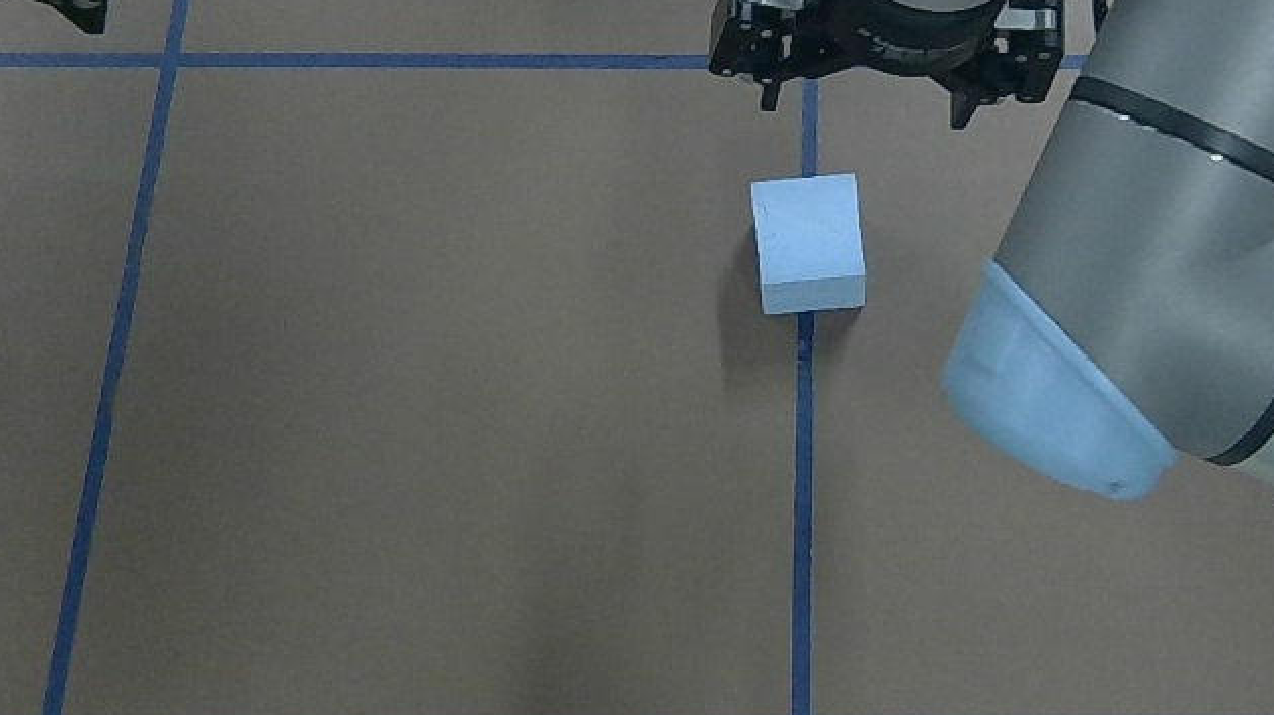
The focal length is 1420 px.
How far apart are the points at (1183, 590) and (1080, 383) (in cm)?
43.1
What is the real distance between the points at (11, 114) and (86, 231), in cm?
10.3
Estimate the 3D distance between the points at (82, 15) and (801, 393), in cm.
41.6
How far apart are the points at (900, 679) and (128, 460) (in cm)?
45.1
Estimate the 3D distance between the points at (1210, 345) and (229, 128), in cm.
68.7
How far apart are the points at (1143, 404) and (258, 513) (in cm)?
57.6
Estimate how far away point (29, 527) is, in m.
0.79
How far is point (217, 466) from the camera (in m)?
0.80
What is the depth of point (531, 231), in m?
0.86
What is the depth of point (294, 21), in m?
0.90
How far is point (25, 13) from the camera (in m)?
0.90
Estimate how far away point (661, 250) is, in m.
0.85
